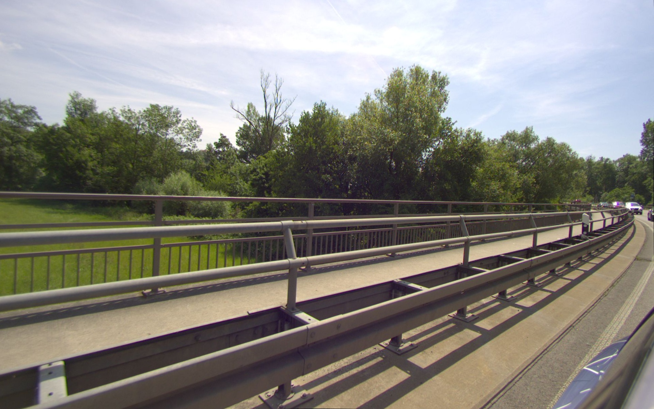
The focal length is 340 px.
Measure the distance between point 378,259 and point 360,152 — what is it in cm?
726

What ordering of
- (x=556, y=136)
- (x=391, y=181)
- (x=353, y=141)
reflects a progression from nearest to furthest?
(x=391, y=181), (x=353, y=141), (x=556, y=136)

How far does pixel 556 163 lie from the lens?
50.0 metres

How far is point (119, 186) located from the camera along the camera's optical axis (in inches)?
2519

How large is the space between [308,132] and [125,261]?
16.1 m

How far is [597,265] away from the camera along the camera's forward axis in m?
7.72

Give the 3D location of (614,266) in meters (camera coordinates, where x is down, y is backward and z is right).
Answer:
(1.46, -7.83, 6.76)

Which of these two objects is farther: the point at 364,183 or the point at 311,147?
the point at 364,183

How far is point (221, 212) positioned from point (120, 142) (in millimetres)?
29834

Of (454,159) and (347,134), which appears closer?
(454,159)

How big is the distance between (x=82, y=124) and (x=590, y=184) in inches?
3591

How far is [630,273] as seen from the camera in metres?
7.33

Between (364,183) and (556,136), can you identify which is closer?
(364,183)

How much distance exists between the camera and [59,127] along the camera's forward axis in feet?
253

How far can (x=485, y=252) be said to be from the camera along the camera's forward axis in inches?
341

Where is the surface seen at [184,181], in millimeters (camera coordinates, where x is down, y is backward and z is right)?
(-2566, -47457, -19430)

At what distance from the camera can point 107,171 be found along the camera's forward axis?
205ft

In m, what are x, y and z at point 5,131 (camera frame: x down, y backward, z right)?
(-14.95, -76.18, -71.49)

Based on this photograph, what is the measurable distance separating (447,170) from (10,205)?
228ft

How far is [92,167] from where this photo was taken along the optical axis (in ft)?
215

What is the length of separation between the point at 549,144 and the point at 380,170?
41.0 metres

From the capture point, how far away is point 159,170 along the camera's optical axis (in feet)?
204

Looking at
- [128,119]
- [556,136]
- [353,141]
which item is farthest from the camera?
[128,119]
